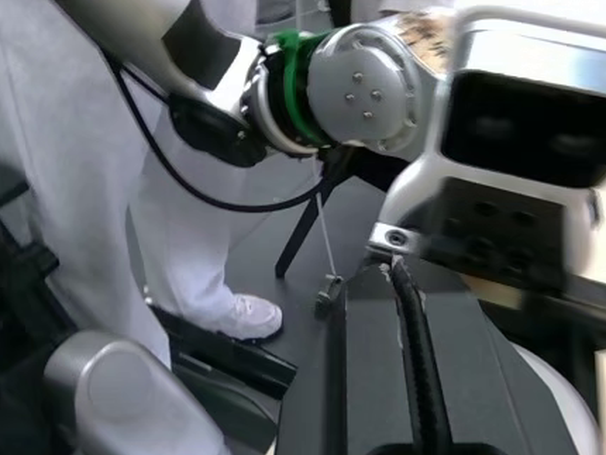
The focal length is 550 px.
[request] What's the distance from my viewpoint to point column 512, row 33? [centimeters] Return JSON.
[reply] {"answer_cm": 11.0}
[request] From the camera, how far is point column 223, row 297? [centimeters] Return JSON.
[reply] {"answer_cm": 114.5}
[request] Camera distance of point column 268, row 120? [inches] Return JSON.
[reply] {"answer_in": 12.8}
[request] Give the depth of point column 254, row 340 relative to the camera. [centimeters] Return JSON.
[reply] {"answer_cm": 119.2}
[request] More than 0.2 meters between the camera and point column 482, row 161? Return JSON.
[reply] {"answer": false}
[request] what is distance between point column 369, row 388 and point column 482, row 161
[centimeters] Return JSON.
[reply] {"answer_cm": 9.1}
